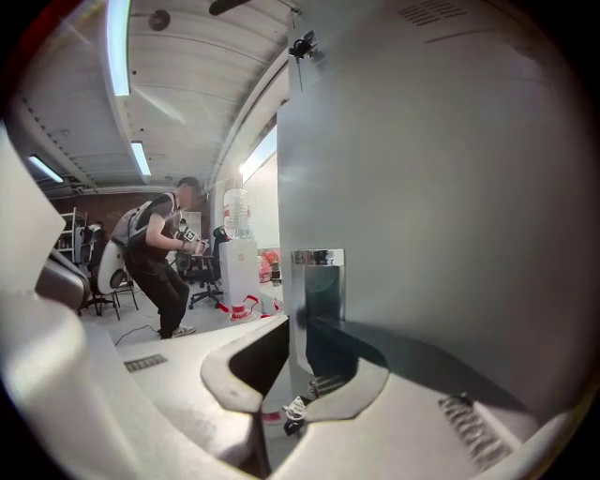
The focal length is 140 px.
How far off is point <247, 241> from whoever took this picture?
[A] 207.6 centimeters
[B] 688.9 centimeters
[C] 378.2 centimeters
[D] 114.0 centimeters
D
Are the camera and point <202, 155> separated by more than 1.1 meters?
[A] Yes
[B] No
A
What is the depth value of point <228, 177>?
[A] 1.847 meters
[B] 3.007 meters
B
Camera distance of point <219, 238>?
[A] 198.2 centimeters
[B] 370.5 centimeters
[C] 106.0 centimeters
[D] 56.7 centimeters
A
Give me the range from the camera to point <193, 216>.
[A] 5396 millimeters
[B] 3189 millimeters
B
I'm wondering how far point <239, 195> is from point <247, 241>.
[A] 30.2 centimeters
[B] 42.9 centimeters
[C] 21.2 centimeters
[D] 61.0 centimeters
B
